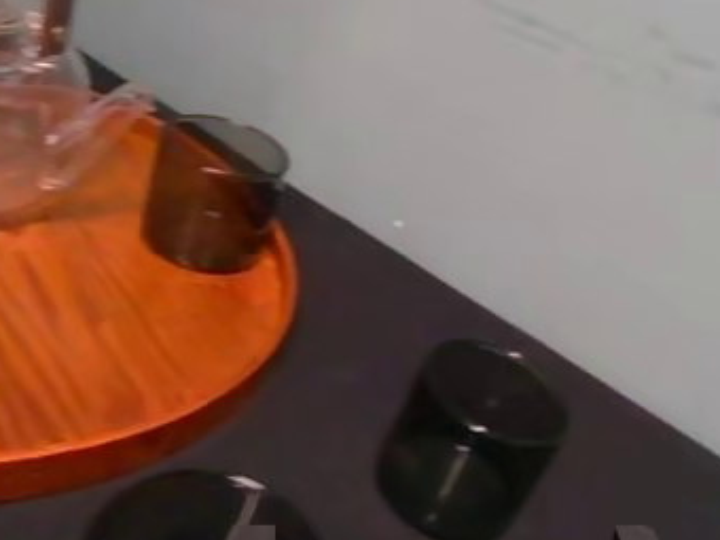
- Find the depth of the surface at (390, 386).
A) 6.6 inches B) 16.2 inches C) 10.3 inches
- B
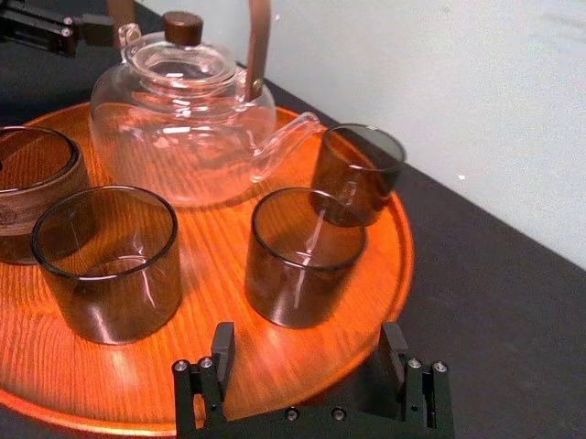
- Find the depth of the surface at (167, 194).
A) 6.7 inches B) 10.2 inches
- B
